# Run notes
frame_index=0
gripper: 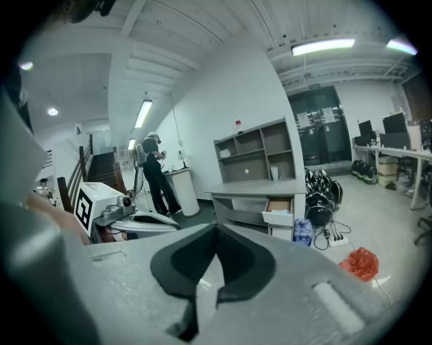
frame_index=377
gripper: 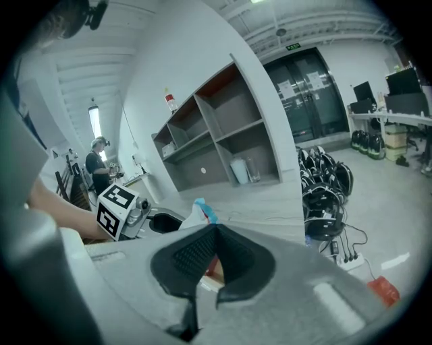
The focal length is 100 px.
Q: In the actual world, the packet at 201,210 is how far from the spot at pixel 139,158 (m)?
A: 1.68 meters
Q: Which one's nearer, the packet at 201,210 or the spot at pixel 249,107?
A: the packet at 201,210
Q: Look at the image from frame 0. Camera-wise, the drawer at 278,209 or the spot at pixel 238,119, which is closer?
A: the drawer at 278,209
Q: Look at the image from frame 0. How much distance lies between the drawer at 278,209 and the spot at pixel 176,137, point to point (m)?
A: 2.21 meters
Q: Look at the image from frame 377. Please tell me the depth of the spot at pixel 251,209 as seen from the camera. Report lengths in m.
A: 0.34 meters
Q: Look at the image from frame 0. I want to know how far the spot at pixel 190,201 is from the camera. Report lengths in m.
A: 1.53 meters
